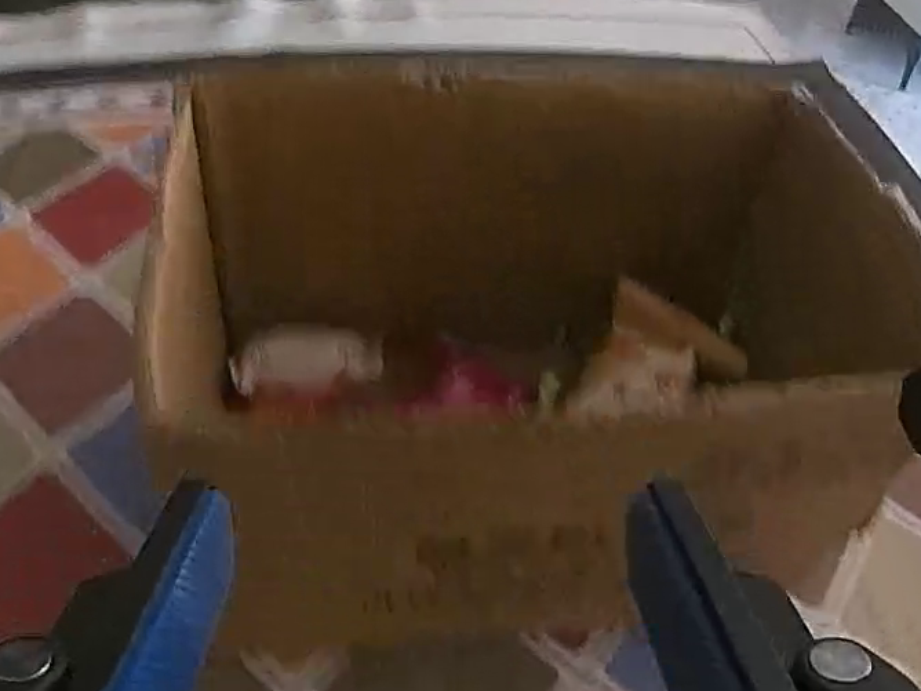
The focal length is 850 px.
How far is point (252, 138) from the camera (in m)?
0.291
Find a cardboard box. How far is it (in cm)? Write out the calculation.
Pixel: (488, 206)
Edge pixels: (528, 66), (582, 625)
Apparent span = sqrt((582 - 528)^2 + (625 - 66)^2) = 562 px
Actual span: about 19.5 cm
Distance = focal length * actual span / apparent span = 850 * 19.5 / 562 = 29.5 cm
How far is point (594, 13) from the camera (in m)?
0.663
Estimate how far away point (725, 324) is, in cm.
35.2
